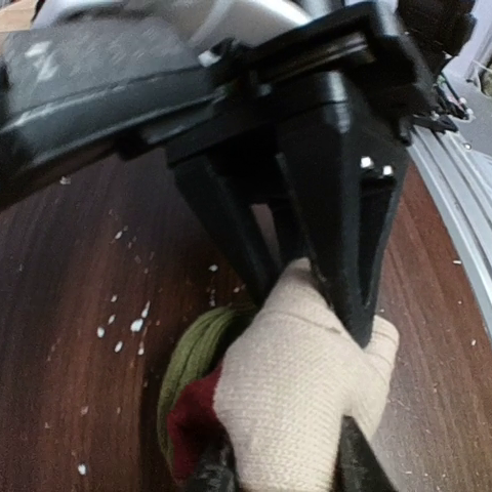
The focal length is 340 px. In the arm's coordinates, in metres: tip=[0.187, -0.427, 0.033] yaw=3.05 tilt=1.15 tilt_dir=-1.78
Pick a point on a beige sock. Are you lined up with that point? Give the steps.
Beige sock: at (286, 400)
Where the gripper would land, going straight down: (288, 431)
Gap right in the picture ≈ -0.006 m
Gap up in the picture ≈ 0.002 m
Picture right, in the arm's axes = (cos(yaw), sin(yaw)) = (cos(3.05), sin(3.05)) = (-0.996, 0.091)
Picture up, in the arm's axes = (-sin(yaw), cos(yaw)) = (-0.091, -0.996)
Move = gap right × picture right + gap up × picture up = -0.006 × (-0.996, 0.091) + 0.002 × (-0.091, -0.996) = (0.006, -0.003) m
New position = tip + move = (0.187, -0.427) + (0.006, -0.003) = (0.193, -0.430) m
Distance to move = √(0.006² + (-0.003)²) = 0.007 m
Lined up (within 0.02 m)? 0.007 < 0.02, so yes
